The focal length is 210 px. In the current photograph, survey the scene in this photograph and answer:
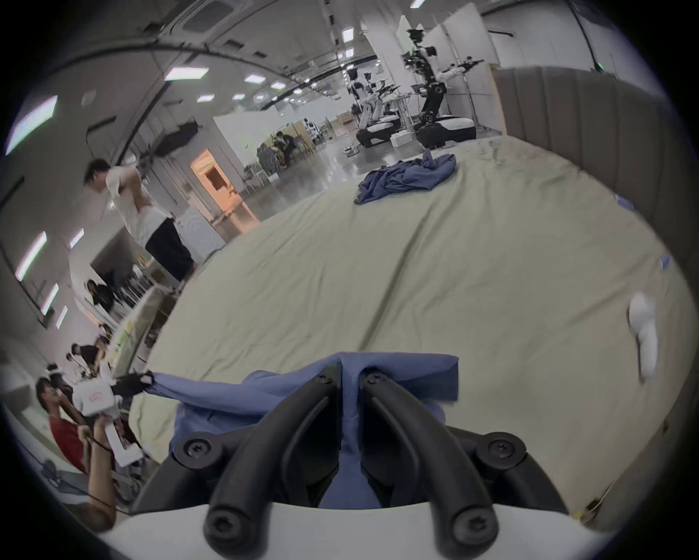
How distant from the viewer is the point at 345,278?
43.6cm

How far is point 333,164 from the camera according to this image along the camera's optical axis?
138.24 inches

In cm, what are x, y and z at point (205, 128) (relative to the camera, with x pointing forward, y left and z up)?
(444.4, 471.9, 497.1)

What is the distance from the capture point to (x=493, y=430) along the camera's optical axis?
0.153m

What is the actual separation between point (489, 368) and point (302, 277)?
1.432 ft

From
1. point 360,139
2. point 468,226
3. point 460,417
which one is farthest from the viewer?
point 360,139

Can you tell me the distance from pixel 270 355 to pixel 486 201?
59.5 cm

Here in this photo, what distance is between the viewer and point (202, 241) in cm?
241.2

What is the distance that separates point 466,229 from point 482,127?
3.221 metres

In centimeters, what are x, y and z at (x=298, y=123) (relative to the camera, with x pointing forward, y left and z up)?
(521.1, 161.5, 495.5)

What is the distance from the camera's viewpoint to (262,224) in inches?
41.06

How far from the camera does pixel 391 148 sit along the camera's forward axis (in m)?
2.767

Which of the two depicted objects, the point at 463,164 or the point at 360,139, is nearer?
the point at 463,164

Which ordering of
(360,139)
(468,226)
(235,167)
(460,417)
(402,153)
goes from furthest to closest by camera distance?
1. (235,167)
2. (360,139)
3. (402,153)
4. (468,226)
5. (460,417)

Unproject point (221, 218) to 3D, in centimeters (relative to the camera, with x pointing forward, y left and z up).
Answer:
(583.9, 422.7, 206.8)

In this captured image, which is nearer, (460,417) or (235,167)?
(460,417)

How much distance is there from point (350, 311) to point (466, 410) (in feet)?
0.808

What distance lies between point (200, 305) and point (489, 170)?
1.188 m

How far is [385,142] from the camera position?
3.166m

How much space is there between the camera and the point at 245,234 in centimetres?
107.6

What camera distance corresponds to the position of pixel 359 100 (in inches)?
106.21

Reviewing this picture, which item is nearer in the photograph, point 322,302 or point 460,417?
point 460,417

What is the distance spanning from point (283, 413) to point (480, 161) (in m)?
0.817
